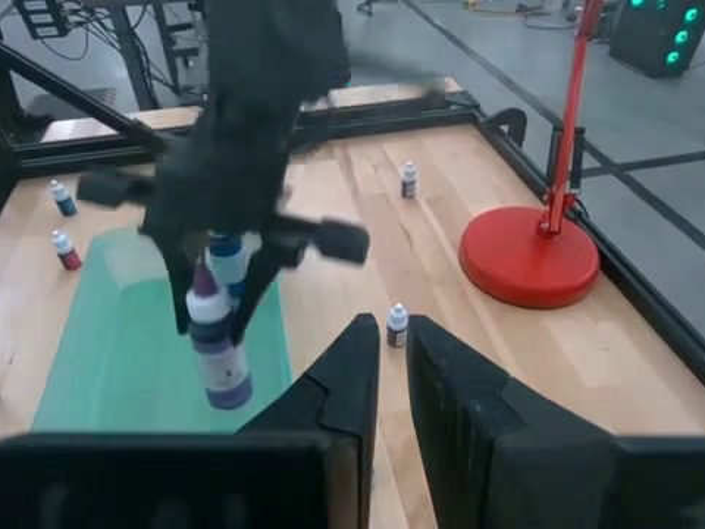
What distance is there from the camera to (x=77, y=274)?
0.539m

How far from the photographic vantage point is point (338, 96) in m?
0.862

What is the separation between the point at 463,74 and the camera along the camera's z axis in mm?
3348

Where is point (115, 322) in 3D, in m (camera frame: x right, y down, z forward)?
(-0.242, 0.059, 0.484)

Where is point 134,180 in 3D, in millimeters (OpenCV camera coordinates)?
(-133, -51, 289)

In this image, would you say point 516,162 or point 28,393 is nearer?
point 28,393

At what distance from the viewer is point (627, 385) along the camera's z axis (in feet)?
1.378

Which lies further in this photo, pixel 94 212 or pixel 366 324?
pixel 94 212

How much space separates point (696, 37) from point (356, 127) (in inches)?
142.32

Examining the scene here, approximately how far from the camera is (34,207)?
25.08 inches

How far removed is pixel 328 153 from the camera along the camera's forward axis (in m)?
0.736

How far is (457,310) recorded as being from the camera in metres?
0.491

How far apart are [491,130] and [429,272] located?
0.339 m

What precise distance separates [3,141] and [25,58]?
0.125 m

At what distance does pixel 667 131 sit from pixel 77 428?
10.655ft

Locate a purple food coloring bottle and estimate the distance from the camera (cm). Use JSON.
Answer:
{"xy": [229, 373], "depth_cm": 33.7}

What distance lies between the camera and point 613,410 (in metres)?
0.401

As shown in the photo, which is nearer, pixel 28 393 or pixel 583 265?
pixel 28 393
